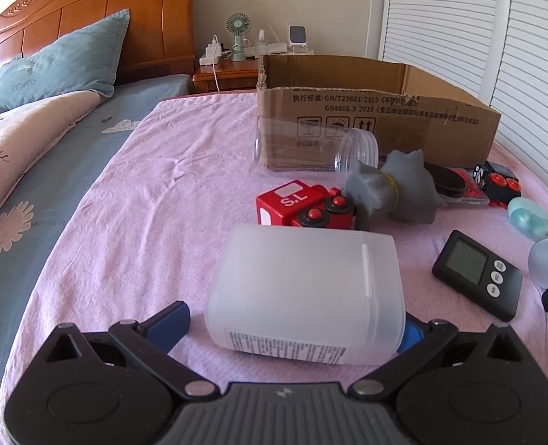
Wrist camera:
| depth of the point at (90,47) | 713 mm |
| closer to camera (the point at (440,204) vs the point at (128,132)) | the point at (440,204) |
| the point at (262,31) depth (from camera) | 942 mm |
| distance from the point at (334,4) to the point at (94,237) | 1371 mm |
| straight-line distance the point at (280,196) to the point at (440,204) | 119 mm |
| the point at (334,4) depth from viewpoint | 1017 mm |
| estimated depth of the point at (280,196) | 185 mm |
